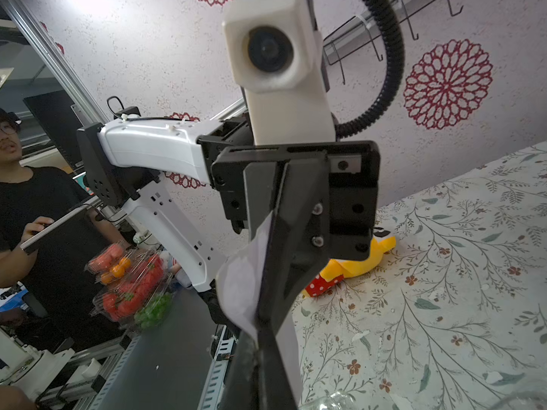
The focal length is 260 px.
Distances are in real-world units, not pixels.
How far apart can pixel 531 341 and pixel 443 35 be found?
1.741 feet

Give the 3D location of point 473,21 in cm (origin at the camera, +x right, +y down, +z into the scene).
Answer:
(39.8, -34.3, 52.9)

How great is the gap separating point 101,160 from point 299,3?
1.103 ft

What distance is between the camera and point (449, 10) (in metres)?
0.49

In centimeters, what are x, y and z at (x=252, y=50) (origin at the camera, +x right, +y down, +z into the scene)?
(-1.1, -7.1, 12.3)

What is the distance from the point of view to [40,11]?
59.4 centimetres

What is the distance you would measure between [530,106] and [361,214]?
27.43 inches

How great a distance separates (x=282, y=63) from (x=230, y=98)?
1.847ft

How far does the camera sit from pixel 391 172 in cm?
68.3

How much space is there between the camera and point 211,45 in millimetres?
591

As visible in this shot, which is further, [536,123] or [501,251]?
[536,123]

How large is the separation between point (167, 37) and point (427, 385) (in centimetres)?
77.4

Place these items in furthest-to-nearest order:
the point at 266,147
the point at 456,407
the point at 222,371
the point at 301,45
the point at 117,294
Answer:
the point at 117,294 > the point at 222,371 > the point at 456,407 > the point at 266,147 > the point at 301,45

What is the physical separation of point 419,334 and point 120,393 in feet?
2.14

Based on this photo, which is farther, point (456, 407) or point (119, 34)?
point (119, 34)

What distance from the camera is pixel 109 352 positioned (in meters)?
0.75

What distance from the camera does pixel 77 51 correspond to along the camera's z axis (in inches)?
24.72

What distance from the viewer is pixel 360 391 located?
34.6cm

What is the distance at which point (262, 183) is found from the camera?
133 mm

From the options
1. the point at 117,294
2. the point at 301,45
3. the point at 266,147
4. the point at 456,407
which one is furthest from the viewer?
the point at 117,294

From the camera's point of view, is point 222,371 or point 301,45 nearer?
point 301,45

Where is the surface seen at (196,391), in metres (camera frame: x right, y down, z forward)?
(-0.147, 0.329, 0.479)

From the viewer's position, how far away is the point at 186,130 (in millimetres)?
282
